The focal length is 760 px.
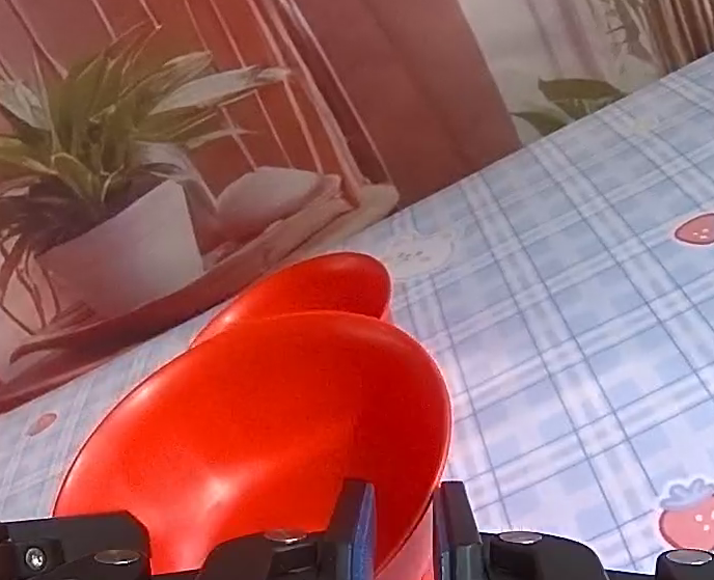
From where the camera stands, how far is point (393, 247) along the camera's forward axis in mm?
486

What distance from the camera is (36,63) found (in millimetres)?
555

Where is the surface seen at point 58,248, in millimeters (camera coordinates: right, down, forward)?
(-256, -37, 635)

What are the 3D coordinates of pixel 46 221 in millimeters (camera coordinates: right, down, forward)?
(-263, -59, 621)

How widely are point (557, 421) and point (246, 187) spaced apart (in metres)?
0.399

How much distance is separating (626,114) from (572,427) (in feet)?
0.890

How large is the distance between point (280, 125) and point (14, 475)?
33.5cm

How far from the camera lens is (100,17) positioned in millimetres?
544

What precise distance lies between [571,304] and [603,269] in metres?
0.026

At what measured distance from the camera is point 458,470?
0.307 meters

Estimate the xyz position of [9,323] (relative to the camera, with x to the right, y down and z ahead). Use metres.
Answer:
(-0.321, 0.028, 0.668)

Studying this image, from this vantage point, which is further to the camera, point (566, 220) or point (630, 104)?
point (630, 104)

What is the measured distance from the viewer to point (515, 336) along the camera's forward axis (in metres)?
0.354

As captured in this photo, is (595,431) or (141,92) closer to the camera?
(595,431)

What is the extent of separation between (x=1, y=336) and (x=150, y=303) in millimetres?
156

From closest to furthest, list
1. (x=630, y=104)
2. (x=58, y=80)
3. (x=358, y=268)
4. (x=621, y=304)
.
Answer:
(x=621, y=304) → (x=358, y=268) → (x=630, y=104) → (x=58, y=80)

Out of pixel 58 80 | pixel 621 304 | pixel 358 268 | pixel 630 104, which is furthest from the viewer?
pixel 58 80

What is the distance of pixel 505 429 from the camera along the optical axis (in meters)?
0.311

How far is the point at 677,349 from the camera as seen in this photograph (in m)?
0.295

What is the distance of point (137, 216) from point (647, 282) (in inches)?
16.98

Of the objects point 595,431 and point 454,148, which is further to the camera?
point 454,148

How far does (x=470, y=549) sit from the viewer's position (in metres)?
0.100

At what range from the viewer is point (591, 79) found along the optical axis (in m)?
0.614
